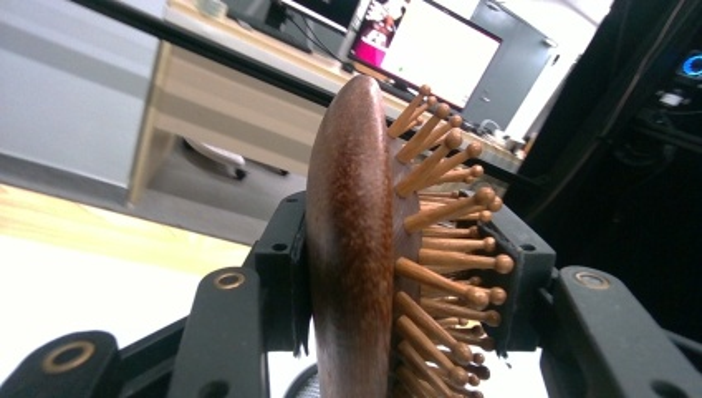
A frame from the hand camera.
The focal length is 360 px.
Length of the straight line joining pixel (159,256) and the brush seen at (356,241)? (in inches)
Approximately 13.4 inches.
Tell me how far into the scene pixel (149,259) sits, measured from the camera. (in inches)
Depth: 13.2 inches.
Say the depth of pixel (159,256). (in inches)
Maybe 13.7 inches.
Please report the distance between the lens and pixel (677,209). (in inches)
That's 41.7 inches.
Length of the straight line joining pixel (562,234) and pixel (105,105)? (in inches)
Straight line: 64.0 inches.
